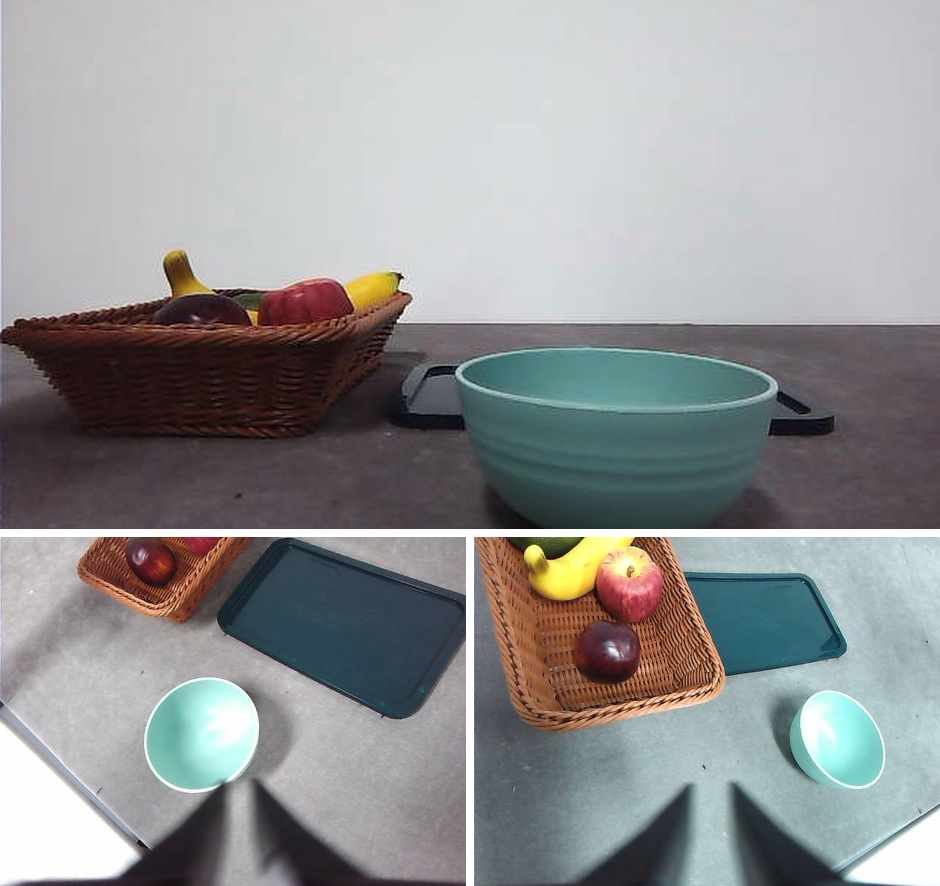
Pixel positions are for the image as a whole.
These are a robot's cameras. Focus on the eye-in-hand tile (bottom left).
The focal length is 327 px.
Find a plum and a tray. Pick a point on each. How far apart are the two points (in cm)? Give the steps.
Plum: at (151, 561), depth ≈ 44.0 cm
Tray: at (342, 624), depth ≈ 38.9 cm
Offset across the image ≈ 25.9 cm
Depth offset = 44.0 − 38.9 = 5.1 cm
Distance = √(offset across the image² + depth offset²) = √(25.9² + 5.1²) = 26.4 cm
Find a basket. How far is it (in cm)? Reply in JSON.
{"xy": [166, 608], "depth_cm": 38.9}
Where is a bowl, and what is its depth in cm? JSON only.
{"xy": [201, 734], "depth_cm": 38.0}
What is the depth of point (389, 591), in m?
0.389
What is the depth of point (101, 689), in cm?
44.6
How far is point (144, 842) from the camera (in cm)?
35.5
